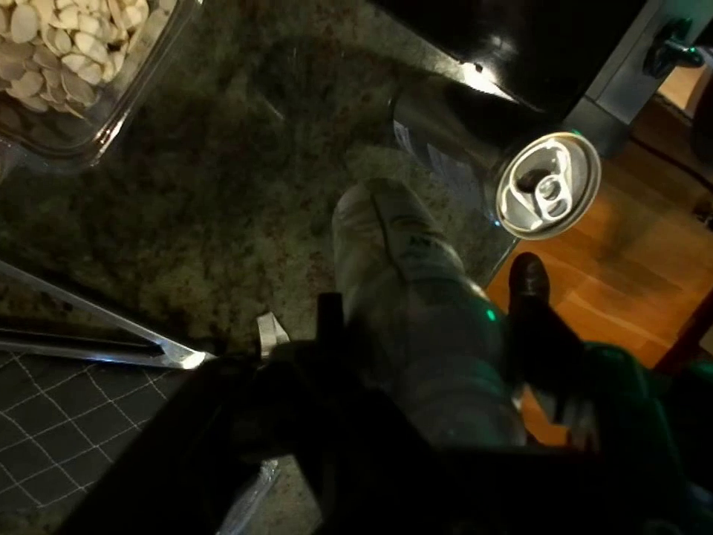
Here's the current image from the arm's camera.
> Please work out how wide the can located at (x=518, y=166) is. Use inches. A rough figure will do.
2
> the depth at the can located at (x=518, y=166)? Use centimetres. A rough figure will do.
26
